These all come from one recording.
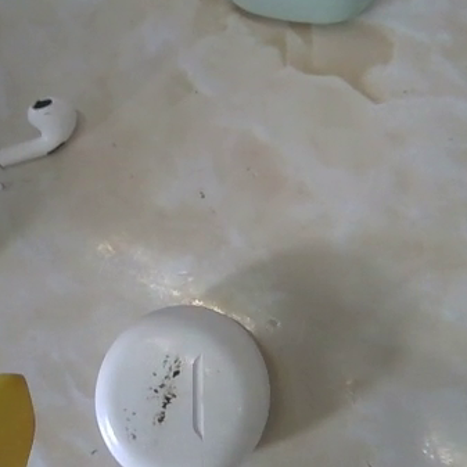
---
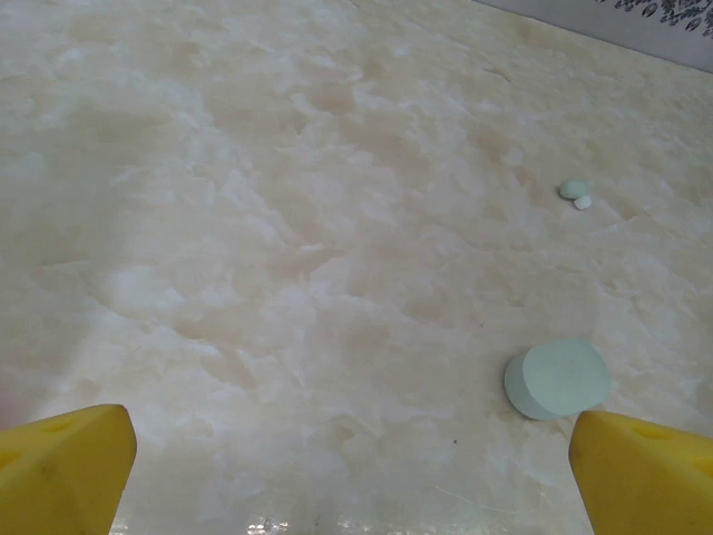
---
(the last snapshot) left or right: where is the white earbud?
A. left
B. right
B. right
